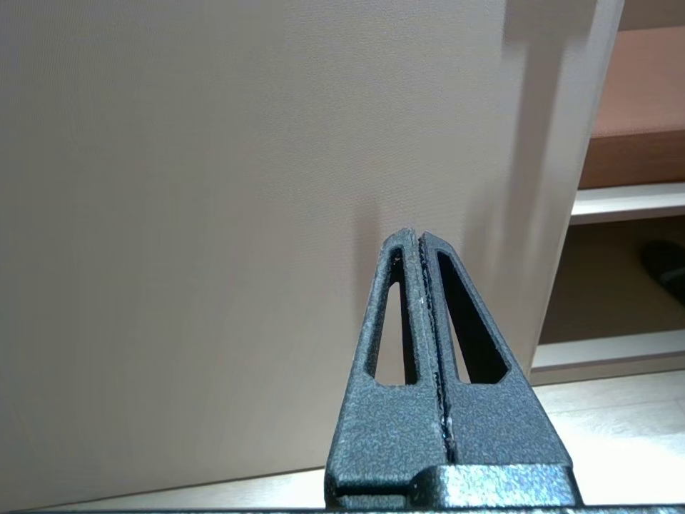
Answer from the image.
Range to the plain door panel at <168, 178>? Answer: 453 mm
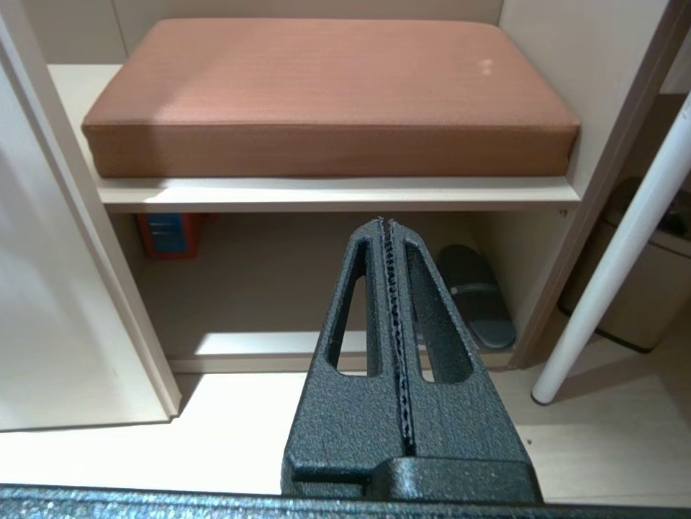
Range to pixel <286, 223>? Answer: 1138 mm
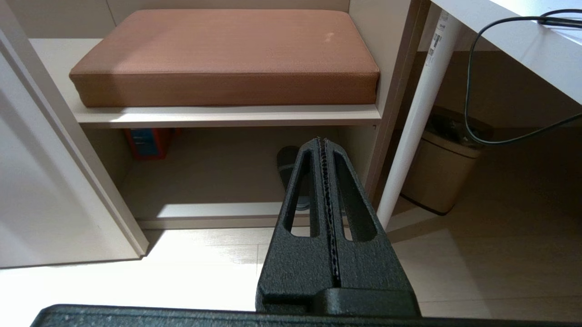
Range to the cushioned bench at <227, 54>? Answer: 688 mm
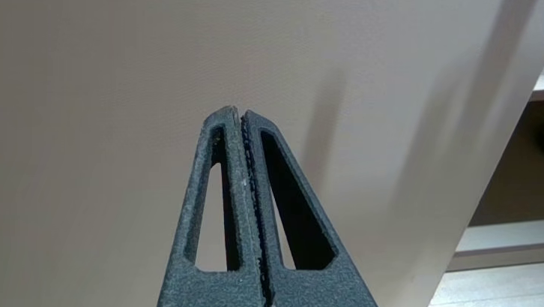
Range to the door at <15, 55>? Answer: 388 mm
